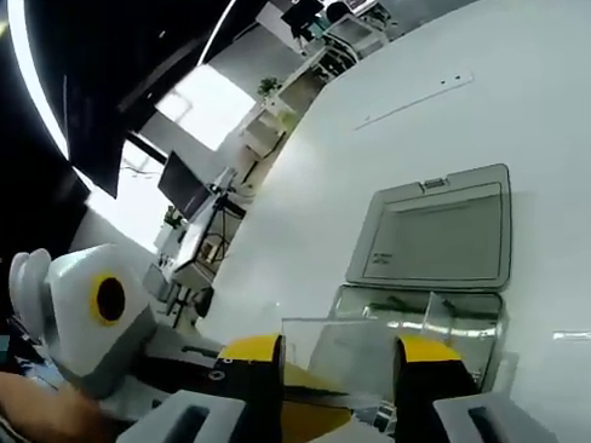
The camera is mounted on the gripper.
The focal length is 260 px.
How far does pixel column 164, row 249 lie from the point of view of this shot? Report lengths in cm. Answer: 245.7
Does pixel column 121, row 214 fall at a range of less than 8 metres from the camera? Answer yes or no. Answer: Yes
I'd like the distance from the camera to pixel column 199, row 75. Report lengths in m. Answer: 4.337
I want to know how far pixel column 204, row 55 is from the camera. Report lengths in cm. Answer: 421.9
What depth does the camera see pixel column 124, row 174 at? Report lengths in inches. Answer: 134.1
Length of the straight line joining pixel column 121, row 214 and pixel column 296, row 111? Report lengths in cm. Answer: 318.4
